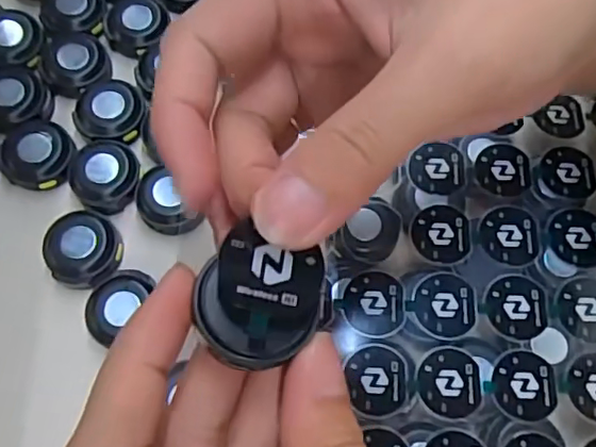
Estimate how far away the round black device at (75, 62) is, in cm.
27.5
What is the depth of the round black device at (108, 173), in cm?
25.5
